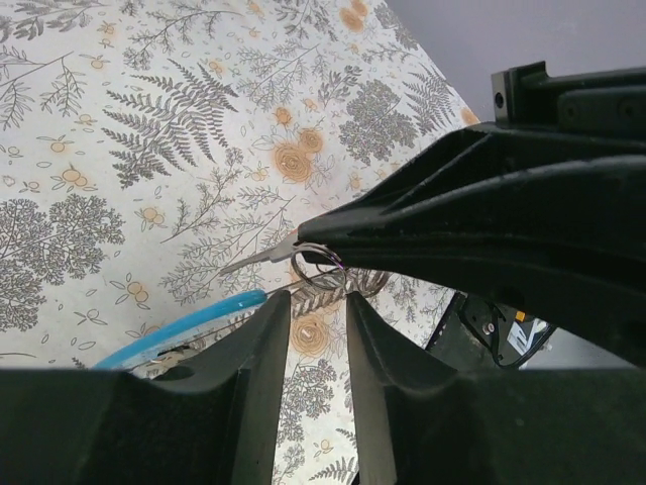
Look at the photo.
farthest of point column 15, row 55 and point column 452, row 101	point column 452, row 101
point column 566, row 355 range from camera	21.1 in
point column 531, row 210 depth value	3.8 in
